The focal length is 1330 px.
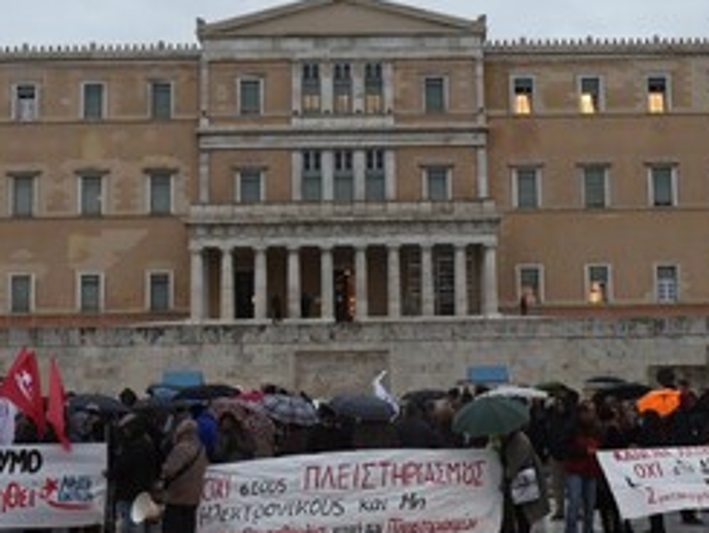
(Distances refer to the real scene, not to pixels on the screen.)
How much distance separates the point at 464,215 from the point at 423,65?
7640 mm

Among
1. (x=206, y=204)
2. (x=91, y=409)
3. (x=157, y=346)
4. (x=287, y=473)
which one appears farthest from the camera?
(x=206, y=204)

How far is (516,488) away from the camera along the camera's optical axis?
45.8ft

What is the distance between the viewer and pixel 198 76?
5802 cm

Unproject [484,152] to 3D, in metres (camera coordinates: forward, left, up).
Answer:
(57.26, -5.62, 4.93)

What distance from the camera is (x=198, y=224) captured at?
2150 inches

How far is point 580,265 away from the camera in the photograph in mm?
57255

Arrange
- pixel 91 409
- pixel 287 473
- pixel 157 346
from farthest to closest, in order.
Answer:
pixel 157 346 → pixel 91 409 → pixel 287 473

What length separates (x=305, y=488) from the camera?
46.5 feet

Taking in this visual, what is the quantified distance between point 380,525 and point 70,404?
6.71m

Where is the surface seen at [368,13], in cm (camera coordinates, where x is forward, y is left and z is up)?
(5776, -64, 1098)

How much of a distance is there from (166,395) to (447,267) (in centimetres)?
3381

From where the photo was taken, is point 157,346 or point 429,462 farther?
point 157,346

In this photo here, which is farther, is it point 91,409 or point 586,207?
point 586,207

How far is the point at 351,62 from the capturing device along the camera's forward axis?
190 ft

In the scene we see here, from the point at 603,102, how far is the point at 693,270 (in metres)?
8.34

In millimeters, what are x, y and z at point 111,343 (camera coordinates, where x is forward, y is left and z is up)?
(41150, 7464, -2358)

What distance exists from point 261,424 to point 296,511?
3.45m

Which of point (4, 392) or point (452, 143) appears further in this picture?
point (452, 143)

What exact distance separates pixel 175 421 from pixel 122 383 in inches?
1054

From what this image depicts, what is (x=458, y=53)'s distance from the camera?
189 ft

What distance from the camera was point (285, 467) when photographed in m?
14.1

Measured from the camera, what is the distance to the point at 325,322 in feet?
139
